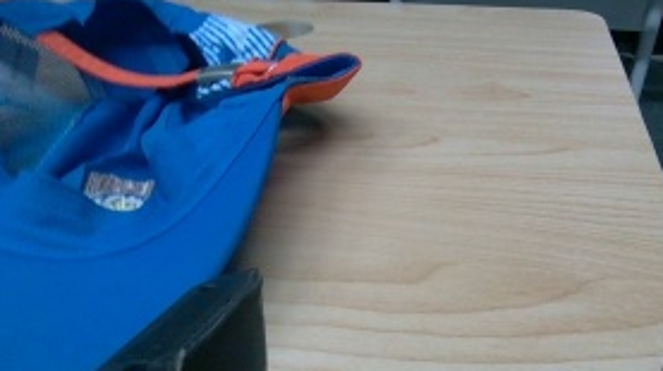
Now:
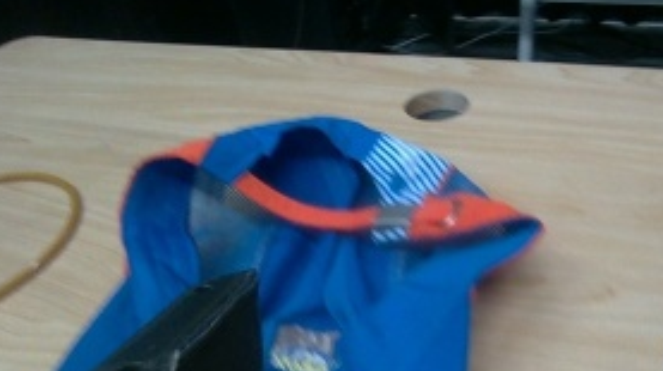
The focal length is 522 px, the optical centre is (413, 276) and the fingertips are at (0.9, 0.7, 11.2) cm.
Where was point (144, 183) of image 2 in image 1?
out of view
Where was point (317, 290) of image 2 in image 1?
[136, 145]
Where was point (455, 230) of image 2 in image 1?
[276, 74]
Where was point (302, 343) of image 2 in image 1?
[118, 190]
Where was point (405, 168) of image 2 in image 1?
[234, 41]
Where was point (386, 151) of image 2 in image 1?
[215, 27]
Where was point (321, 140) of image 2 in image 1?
[146, 17]
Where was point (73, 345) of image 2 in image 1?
out of view
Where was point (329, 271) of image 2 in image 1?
[148, 127]
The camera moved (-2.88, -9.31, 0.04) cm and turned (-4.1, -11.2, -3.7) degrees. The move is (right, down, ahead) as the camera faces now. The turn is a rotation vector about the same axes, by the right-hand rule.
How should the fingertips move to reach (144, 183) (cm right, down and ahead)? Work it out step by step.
Same point in image 1: out of view, so can't triangulate
Estimated depth ≈ 26.1 cm
Right of the camera = (x − centre x) × depth ÷ focal length = (144 − 413) × 26.1 ÷ 522 = -13.5 cm
Down from the camera = (y − centre y) × depth ÷ focal length = (183 − 276) × 26.1 ÷ 522 = -4.7 cm
Offset = (right, down, depth) − fingertips = (-13.5, -4.7, 26.1) − (0.9, 0.7, 11.2) = (-14.4, -5.4, 14.9) cm
Between the fingers? no
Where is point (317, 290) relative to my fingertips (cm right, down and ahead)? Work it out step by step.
Same point in image 1: (136, 145)
Lens distortion: small
Without the rotation = (136, 145) rotated by (4.1, 11.2, 3.7) degrees = (261, 103)
Disparity in y = 103 − 290 = -187 px
Pixels from centre = 103 − 276 = -173 px
Depth = (focal length × move down − pixels from centre × move ahead) ÷ disparity = (522 × (-9.31) − (-173) × 0.04) ÷ (-187) = (-4859.82 − (-6.92)) ÷ (-187) = -4852.9 ÷ (-187) = 26.0 cm
Right of the camera = (x − centre x) × depth ÷ focal length = (317 − 413) × 26.0 ÷ 522 = -4.8 cm
Down from the camera = (y − centre y) × depth ÷ focal length = (290 − 276) × 26.0 ÷ 522 = 0.7 cm
Offset = (right, down, depth) − fingertips = (-4.8, 0.7, 26.0) − (0.9, 0.7, 11.2) = (-5.7, 0.0, 14.8) cm
Between the fingers? no
